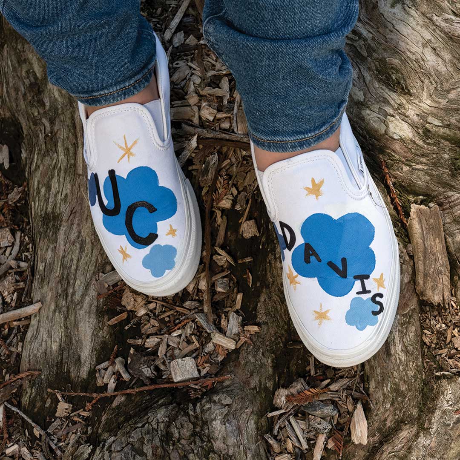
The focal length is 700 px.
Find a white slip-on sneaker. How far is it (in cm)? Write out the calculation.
Pixel: (142, 193)
Edges: (156, 40), (160, 295)
Size in the image = √((160 − 156)² + (295 − 40)²) = 255 px
Physical size ≈ 24.7 cm
Depth = focal length × physical size ÷ size in the image = 700 × 24.7 ÷ 255 = 67.8 cm
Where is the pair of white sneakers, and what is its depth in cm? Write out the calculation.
Pixel: (295, 206)
Edges: (84, 153), (397, 289)
Size in the image = √((397 − 84)² + (289 − 153)²) = 341 px
Physical size ≈ 31.1 cm
Depth = focal length × physical size ÷ size in the image = 700 × 31.1 ÷ 341 = 63.8 cm
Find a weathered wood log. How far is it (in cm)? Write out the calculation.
Pixel: (429, 254)
Edges: (422, 206), (438, 304)
Size in the image = √((438 − 422)² + (304 − 206)²) = 99 px
Physical size ≈ 9.2 cm
Depth = focal length × physical size ÷ size in the image = 700 × 9.2 ÷ 99 = 65.1 cm
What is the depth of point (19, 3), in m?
0.569
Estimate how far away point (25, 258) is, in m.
0.784
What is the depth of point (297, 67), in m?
0.535
